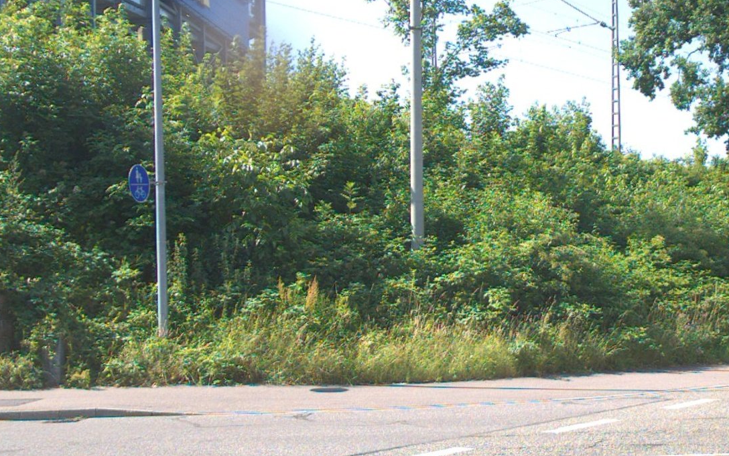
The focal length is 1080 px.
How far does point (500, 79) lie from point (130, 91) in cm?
1559

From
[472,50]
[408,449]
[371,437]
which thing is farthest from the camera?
[472,50]

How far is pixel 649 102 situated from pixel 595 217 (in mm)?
14414

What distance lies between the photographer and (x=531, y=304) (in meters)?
21.3

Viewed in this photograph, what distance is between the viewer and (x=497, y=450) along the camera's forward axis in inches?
415

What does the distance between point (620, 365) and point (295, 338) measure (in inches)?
257

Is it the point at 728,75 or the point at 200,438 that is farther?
the point at 728,75

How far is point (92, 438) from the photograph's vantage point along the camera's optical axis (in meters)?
12.6

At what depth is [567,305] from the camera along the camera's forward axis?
20.9m

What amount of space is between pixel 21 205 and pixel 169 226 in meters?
2.75

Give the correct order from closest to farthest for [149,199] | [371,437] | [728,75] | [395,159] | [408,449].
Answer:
[408,449] → [371,437] → [149,199] → [395,159] → [728,75]

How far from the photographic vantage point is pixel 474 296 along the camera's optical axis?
20.6 m

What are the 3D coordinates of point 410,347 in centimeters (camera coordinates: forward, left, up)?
(1899, -81, -200)

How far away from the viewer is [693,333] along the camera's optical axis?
23.8m

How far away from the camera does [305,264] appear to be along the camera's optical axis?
20720 mm

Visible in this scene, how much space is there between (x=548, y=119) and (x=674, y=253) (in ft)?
31.4

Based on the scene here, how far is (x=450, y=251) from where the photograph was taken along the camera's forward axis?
22330mm

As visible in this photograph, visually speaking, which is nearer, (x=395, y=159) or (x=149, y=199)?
(x=149, y=199)

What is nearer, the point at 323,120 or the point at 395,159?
the point at 323,120

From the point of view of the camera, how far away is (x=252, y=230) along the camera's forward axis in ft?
68.1

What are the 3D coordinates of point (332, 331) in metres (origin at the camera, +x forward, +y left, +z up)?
(19.08, 0.56, -1.73)

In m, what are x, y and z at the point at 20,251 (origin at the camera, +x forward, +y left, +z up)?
(19.42, 5.94, -0.39)

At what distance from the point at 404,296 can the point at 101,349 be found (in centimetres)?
568
